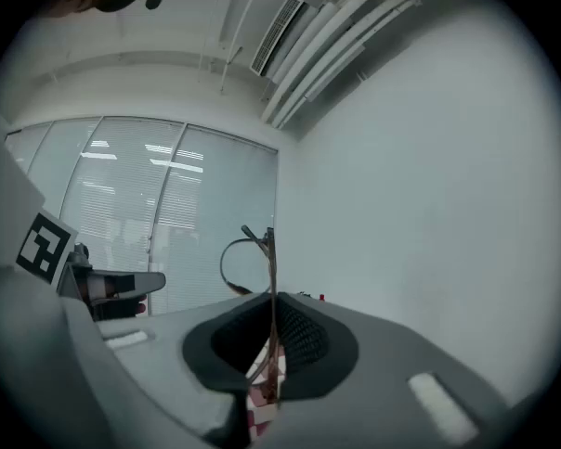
Input: Along the viewing direction, how far away is the spot at pixel <311, 207>? Answer in inches. Round it. Tell me briefly.
Output: Maybe 52 in.
Input: Along the viewing direction, how far away is the spot at pixel <211, 125>? Answer in inches. Round it. Tell me briefly.
Output: Maybe 47 in.
Input: Along the viewing direction, how far away is the spot at pixel <267, 99>? Answer in inches. Round it. Tell me briefly.
Output: Maybe 63 in.
Input: Along the viewing direction, how far away is the spot at pixel <293, 189>? Answer in inches. Round it. Tell me briefly.
Output: Maybe 62 in.
